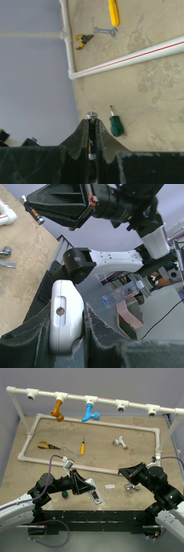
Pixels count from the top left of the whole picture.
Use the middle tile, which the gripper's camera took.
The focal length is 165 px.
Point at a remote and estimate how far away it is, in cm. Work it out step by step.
Pixel: (66, 316)
Edge pixels: (64, 354), (68, 280)
Size in the image = sqrt((68 - 64)^2 + (354 - 280)^2) = 74 px
Physical size ≈ 4.6 cm
Distance = focal length * physical size / size in the image = 165 * 4.6 / 74 = 10.3 cm
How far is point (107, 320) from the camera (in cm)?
67.4
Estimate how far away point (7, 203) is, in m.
0.552
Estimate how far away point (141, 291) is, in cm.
138.2
